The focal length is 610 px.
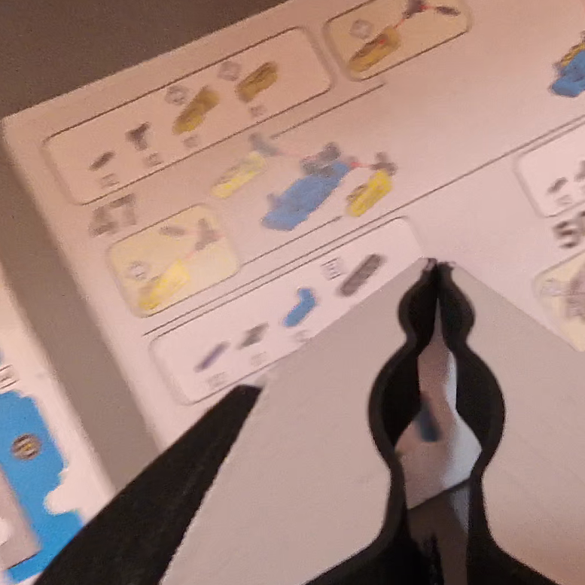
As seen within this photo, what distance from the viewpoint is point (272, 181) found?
0.528ft

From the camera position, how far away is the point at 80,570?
74 millimetres

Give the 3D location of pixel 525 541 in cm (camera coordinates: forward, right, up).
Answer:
(6.5, 2.7, -2.9)

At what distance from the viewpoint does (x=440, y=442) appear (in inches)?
5.81

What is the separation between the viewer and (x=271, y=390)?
9.7cm

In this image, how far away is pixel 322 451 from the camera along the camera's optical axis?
0.084 metres

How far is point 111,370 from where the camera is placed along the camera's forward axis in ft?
0.536

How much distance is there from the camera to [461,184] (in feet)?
0.499

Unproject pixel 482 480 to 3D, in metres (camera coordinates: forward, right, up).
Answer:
(0.074, 0.024, -0.025)

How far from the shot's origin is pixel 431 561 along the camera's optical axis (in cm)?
14.5

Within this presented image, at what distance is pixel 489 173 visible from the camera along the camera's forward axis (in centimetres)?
15.0
